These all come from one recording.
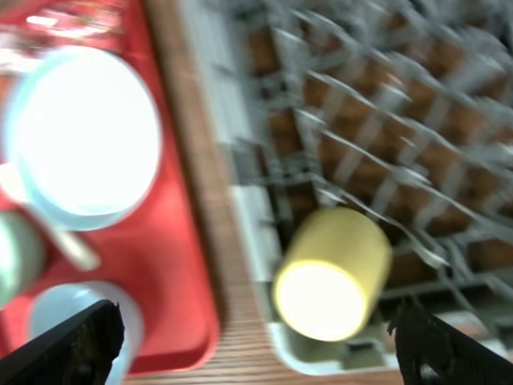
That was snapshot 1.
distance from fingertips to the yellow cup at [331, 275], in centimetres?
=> It measures 12.6 cm.
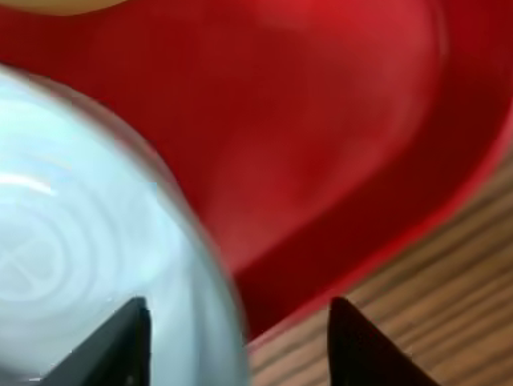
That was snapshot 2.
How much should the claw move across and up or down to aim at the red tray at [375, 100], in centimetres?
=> 3.5 cm to the right and 3.9 cm up, roughly.
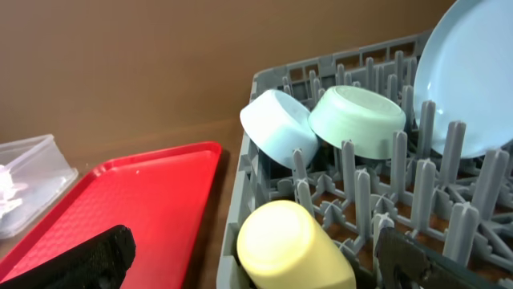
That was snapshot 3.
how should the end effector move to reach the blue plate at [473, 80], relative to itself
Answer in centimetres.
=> 25.1 cm to the right, 1.5 cm up and 22.9 cm forward from the fingertips.
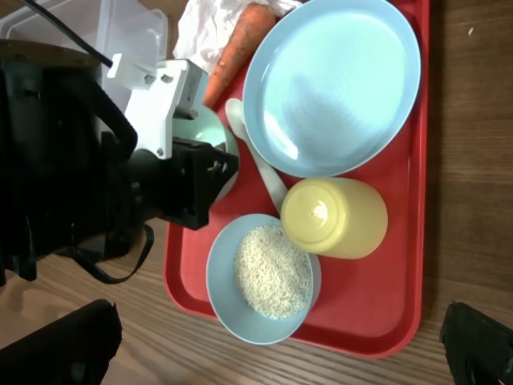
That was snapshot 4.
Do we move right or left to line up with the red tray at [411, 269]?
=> Right.
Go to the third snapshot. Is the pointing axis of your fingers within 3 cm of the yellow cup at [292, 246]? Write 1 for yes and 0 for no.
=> 0
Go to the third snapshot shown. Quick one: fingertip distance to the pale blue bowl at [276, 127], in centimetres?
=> About 21.5 cm from the pale blue bowl at [276, 127].
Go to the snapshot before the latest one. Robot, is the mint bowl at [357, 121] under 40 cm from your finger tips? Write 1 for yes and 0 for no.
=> 1
